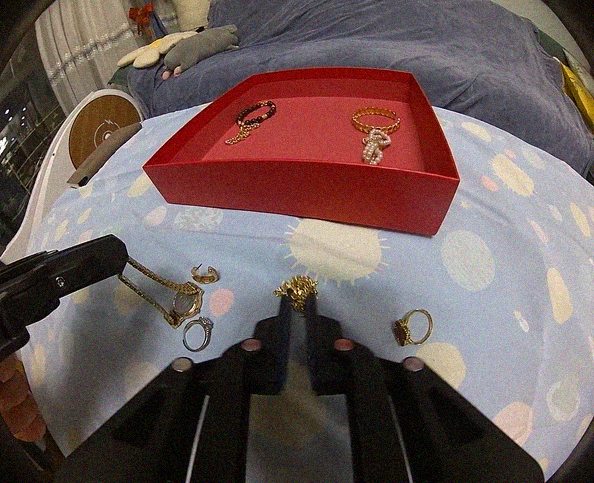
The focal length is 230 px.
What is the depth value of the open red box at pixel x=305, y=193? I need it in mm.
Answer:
140mm.
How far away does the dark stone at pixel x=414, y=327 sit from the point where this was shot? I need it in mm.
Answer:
108mm.
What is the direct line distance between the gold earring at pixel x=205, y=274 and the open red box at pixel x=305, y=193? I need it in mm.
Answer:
87mm.
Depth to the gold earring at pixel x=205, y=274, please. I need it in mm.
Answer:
148mm.
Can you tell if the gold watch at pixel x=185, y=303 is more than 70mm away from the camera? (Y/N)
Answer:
Y.
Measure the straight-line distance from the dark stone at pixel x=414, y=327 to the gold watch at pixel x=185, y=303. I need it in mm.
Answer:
143mm.
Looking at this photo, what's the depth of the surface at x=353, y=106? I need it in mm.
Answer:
256mm.
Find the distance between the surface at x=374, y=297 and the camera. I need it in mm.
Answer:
122mm.
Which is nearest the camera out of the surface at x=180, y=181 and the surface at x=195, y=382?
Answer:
The surface at x=195, y=382.
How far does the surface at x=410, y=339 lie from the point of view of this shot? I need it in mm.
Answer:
104mm.
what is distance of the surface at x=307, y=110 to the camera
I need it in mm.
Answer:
267mm.
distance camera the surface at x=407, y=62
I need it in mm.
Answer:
478mm.
